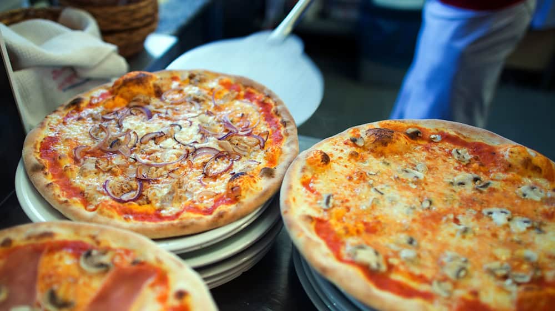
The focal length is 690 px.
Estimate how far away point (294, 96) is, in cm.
100.9
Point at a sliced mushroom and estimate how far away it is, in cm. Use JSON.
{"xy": [367, 257], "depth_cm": 66.0}
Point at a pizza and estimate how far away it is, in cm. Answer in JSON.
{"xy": [162, 153], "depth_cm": 83.3}
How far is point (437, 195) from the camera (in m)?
0.750
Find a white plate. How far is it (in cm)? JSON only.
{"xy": [168, 244], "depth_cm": 70.0}
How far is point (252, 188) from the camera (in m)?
0.751
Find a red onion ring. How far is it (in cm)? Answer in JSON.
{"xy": [162, 163], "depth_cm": 81.4}
